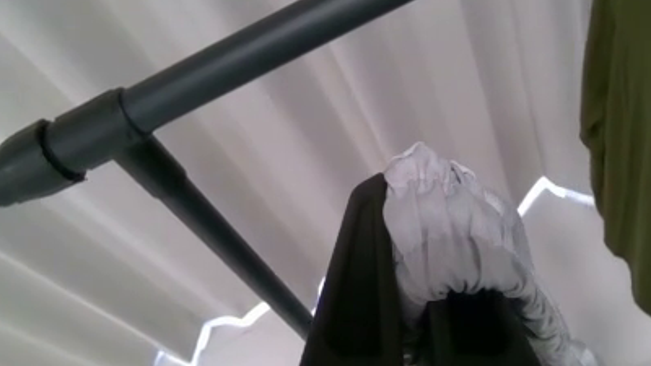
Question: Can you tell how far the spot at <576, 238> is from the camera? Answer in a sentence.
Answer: The camera is separated from the spot at <576, 238> by 131.3cm.

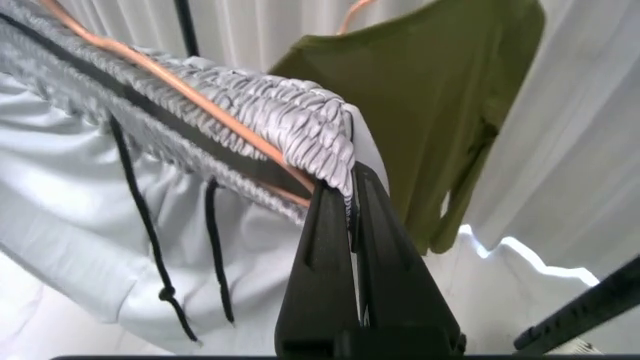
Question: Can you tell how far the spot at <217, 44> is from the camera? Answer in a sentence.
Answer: The camera is separated from the spot at <217, 44> by 133.4cm.

